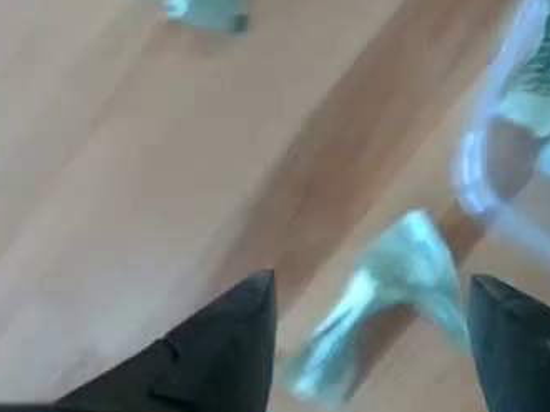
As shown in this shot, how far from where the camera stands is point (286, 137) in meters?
0.23

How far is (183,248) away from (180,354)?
15.9 centimetres

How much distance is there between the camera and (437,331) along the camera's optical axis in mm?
222

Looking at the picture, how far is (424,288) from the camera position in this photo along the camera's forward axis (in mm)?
219

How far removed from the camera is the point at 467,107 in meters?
0.22

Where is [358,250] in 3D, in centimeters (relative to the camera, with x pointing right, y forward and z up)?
(3.5, 22.4, -1.8)

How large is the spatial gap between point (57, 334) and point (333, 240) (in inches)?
4.83

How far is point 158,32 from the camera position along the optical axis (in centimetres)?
22.8

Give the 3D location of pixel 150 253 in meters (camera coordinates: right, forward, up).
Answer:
(-0.051, 0.231, -0.020)

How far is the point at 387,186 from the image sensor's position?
222 mm

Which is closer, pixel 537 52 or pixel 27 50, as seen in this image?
pixel 537 52

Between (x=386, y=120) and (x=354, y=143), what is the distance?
0.02 metres

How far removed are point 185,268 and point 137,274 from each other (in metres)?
0.02

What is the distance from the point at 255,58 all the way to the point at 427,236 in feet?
0.34

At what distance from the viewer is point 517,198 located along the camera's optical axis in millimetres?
217

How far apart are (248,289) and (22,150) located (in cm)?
17.2

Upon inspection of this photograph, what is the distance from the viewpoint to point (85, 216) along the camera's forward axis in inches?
9.18

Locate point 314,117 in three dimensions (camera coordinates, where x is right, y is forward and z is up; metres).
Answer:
(0.017, 0.223, 0.037)

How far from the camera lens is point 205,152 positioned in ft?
0.75
